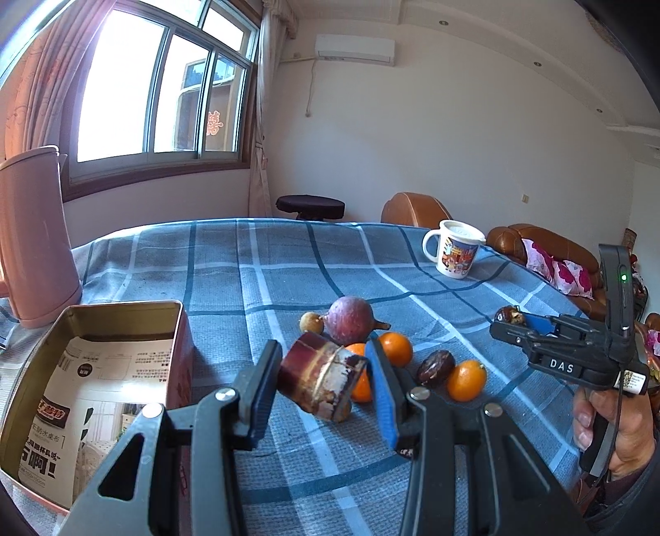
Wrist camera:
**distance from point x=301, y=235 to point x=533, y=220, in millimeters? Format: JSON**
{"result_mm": 3040}

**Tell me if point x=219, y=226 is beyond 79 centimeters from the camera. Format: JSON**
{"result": false}

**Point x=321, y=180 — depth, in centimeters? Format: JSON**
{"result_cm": 239.3}

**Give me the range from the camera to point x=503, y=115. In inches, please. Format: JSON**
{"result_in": 67.0}

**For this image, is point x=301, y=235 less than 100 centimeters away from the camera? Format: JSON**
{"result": true}

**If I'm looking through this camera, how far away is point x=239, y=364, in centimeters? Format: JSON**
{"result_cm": 20.8}

